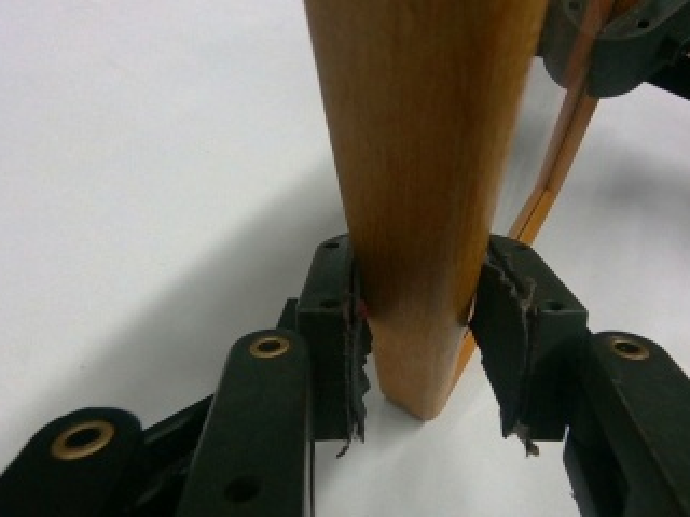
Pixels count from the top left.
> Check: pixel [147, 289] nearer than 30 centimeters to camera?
yes
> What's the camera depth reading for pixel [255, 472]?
approximately 5.0 centimeters
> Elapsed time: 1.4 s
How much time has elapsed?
1.4 seconds
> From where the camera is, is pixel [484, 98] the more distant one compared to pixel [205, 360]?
no
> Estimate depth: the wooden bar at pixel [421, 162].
approximately 5.9 centimeters
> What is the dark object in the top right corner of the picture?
It is a dark mechanical part with small holes in it, which looks like part of another gripper.
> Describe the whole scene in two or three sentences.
A dark gripper with frayed pads has its jaws on either side of a thick, smooth wooden piece above a plain white surface. Behind it, a thinner orange-brown strip runs up towards another dark mechanical part at the top right. Soft shadows fall across the white surface.
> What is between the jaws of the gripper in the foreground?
A thick brown wooden piece
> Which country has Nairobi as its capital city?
Nairobi is the capital of Kenya.
